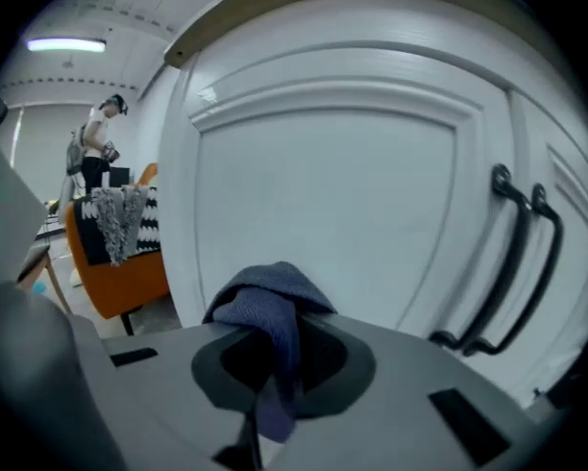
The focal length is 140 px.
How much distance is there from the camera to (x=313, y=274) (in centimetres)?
8.8

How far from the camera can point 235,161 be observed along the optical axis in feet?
0.302

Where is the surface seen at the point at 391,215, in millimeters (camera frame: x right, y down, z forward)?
(48, -10, 64)

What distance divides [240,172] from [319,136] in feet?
0.187

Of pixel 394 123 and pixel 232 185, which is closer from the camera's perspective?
pixel 394 123

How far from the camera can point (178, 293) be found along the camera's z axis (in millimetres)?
177

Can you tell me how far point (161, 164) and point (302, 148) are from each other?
0.619 feet

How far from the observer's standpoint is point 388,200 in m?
0.063

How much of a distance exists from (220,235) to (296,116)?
10.2 centimetres

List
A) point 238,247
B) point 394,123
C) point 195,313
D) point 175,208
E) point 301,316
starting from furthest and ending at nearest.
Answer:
1. point 195,313
2. point 175,208
3. point 238,247
4. point 301,316
5. point 394,123

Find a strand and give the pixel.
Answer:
(284, 345)

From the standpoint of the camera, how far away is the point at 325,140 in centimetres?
6.8

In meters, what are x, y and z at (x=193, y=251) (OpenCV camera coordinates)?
(-0.107, 0.017, 0.135)

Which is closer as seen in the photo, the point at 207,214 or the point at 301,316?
the point at 301,316

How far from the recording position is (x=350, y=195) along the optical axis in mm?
70

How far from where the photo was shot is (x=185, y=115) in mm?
104

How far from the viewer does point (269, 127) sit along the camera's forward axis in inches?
3.04
